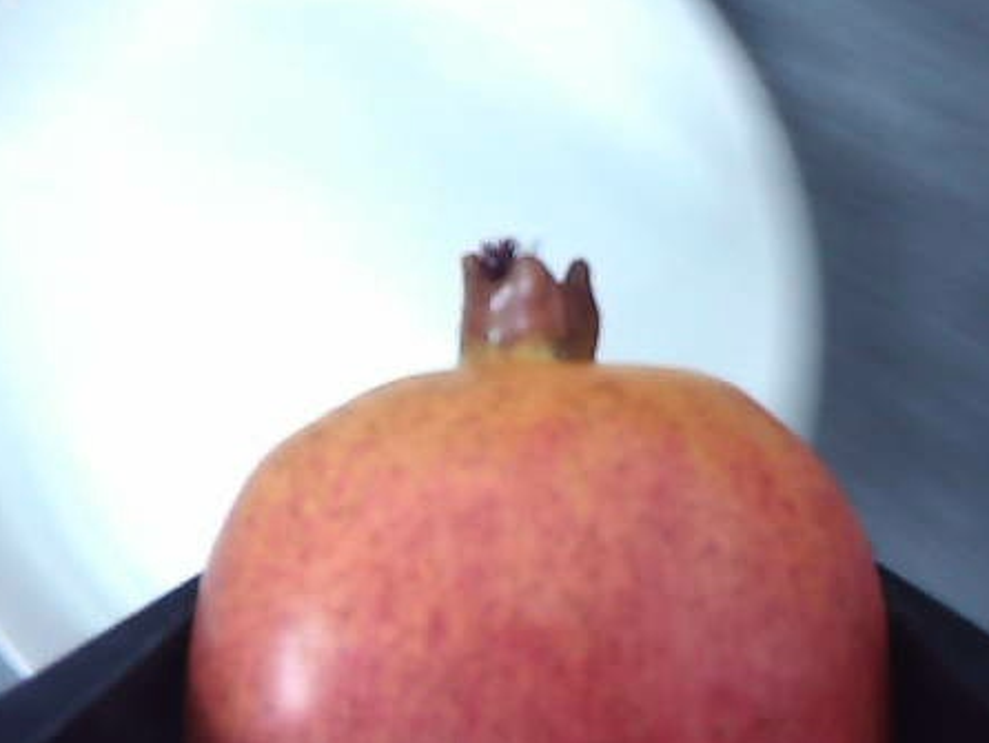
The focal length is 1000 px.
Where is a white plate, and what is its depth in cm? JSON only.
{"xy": [218, 120], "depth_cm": 23.0}
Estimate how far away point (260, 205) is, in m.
0.229
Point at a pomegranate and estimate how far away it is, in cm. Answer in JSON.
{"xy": [539, 635], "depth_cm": 8.0}
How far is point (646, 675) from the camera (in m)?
0.081
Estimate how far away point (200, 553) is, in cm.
23.3
